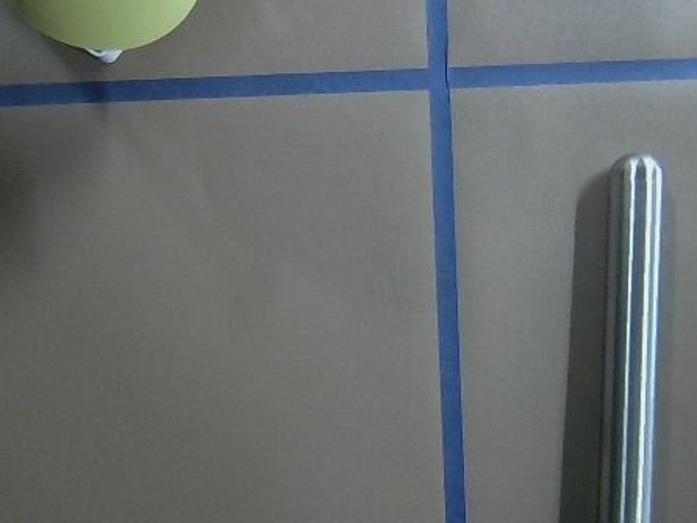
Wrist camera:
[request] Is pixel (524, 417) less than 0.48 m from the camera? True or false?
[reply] True
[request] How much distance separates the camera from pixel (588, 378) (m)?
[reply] Approximately 0.350 m
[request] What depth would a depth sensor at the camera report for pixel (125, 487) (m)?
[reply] Approximately 0.344 m
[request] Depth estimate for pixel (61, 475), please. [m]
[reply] Approximately 0.343 m
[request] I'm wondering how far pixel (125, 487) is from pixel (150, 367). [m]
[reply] Approximately 0.059 m
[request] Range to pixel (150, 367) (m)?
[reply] Approximately 0.343 m
